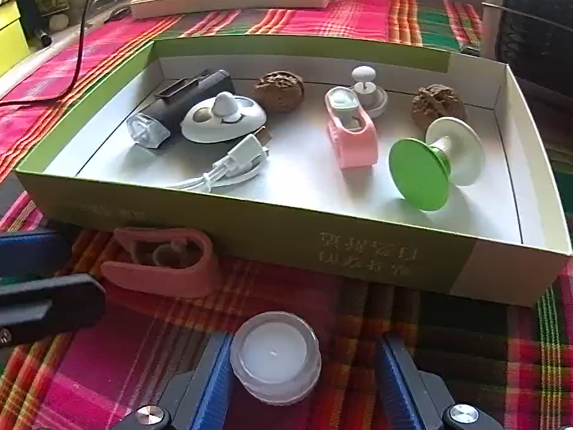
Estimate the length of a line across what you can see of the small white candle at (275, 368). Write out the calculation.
Physical span: about 2.9 cm
Opposite edges: (275, 312), (275, 406)
Span in the image = 406 - 312 = 94 px
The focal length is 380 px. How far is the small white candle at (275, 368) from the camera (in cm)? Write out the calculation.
Depth = focal length * physical span / span in the image = 380 * 2.9 / 94 = 11.7 cm
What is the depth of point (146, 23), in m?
0.385
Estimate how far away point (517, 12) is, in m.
0.189
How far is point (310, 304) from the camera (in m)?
0.141
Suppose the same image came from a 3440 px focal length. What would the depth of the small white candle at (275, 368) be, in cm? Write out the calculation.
Depth = focal length * physical span / span in the image = 3440 * 2.9 / 94 = 106.1 cm
